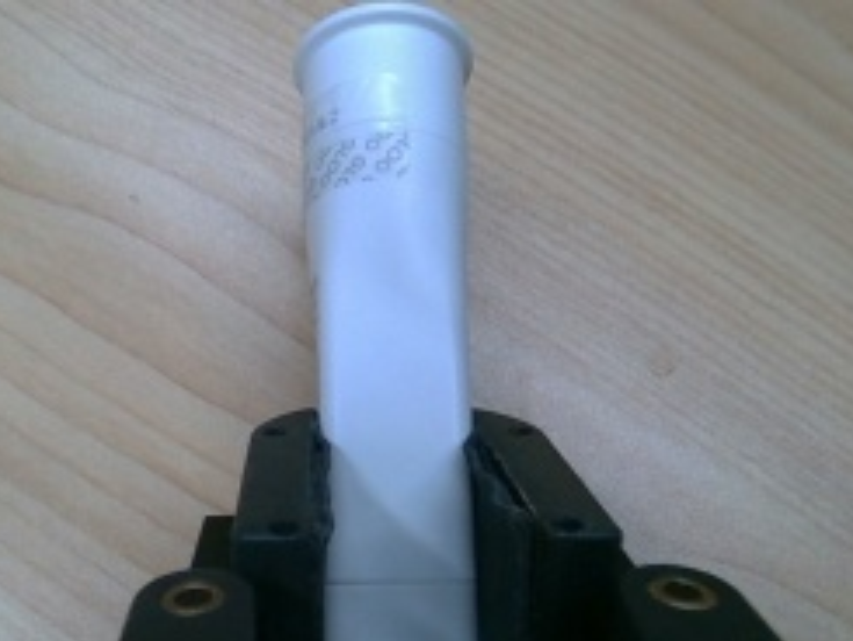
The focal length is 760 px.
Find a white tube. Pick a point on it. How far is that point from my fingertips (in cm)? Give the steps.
Where the fingertips would meet: at (385, 461), depth ≈ 11.2 cm
White tube: at (388, 329), depth ≈ 8.0 cm
Forward = object depth - fingertip depth = 8.0 - 11.2 = -3.2 cm
Right of the fingertips ≈ -0.2 cm
Down from the fingertips ≈ -1.6 cm
Distance = √(forward² + right² + down²) = √((-3.2)² + (-0.2)² + (-1.6)²) = 3.6 cm
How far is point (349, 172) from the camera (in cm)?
8.1
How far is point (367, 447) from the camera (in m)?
0.079
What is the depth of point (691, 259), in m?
0.140
